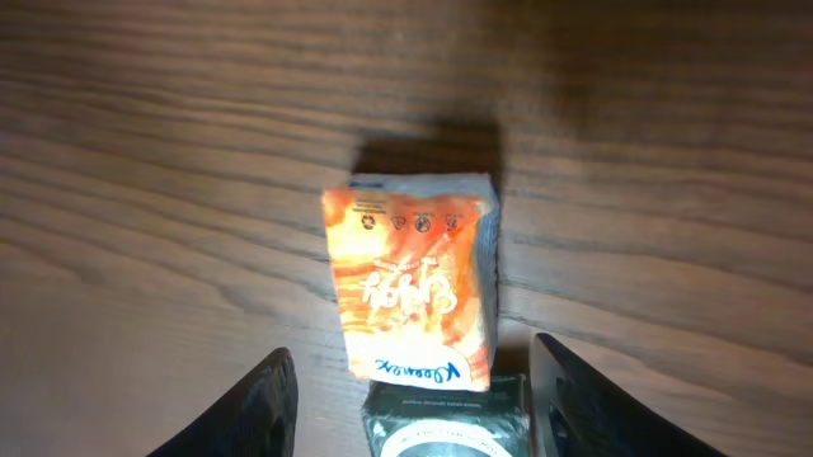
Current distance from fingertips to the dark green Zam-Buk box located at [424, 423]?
My estimate: 72 mm.

